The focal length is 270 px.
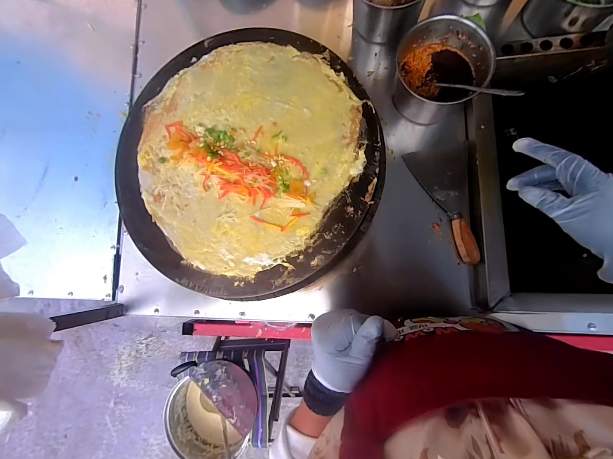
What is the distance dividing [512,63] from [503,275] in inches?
14.77

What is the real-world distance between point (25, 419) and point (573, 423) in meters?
2.497

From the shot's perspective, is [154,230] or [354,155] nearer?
[354,155]

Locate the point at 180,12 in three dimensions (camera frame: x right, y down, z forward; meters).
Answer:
(-0.341, -0.589, 0.738)

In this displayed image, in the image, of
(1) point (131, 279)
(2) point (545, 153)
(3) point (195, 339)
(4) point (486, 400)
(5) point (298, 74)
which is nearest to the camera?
(4) point (486, 400)

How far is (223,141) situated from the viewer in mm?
432

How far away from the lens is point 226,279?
1.380 feet

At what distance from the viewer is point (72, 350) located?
1.590 m

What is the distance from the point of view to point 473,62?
453mm

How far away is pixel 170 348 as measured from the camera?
1498 millimetres

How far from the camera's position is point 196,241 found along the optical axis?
433 mm

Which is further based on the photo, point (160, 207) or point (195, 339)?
point (195, 339)

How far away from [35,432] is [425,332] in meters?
2.377

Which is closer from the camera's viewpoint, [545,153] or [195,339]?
[545,153]

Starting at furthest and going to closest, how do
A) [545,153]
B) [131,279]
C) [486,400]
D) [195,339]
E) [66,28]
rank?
[195,339]
[66,28]
[131,279]
[545,153]
[486,400]

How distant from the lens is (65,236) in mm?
595

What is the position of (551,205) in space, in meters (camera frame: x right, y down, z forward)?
(0.270, -0.026, 0.301)

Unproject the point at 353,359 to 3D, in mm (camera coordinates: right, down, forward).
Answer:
(49, 136, 284)

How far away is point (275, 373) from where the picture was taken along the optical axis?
40.62 inches

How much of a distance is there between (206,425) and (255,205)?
85.3 centimetres

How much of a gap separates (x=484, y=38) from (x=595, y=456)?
507mm

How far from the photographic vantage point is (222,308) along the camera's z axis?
53.1cm

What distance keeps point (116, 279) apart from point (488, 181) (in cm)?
73.2
